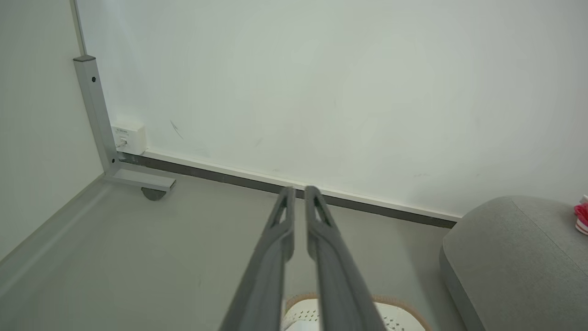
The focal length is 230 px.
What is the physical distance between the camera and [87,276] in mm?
469

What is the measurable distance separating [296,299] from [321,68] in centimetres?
54.8

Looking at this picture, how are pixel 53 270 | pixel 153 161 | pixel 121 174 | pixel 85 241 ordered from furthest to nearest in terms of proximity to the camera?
1. pixel 153 161
2. pixel 121 174
3. pixel 85 241
4. pixel 53 270

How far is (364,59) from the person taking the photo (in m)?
0.58

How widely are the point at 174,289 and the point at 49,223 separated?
317 mm

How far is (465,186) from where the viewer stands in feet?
2.58

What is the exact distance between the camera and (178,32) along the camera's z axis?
560 millimetres

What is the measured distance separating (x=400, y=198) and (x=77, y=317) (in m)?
0.94

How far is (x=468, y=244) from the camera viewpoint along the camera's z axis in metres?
0.56

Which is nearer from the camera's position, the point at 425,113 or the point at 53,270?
the point at 53,270

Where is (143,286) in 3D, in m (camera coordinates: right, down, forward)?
(-0.336, 0.248, 0.485)

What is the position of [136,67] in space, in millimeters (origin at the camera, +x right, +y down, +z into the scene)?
(-443, -302, 609)

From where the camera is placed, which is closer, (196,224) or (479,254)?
(479,254)

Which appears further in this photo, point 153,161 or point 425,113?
point 153,161

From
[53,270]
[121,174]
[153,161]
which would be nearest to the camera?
[53,270]

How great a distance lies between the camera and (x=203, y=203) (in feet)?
2.37

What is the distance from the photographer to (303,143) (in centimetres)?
72.0

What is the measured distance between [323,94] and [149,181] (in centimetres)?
55.6

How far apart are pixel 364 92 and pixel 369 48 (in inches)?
4.34

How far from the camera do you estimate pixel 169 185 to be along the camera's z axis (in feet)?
2.08

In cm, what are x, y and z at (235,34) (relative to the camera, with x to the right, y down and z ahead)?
(-14.8, -35.7, 55.7)

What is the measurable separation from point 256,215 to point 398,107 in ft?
1.79

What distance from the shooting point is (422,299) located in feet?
2.03
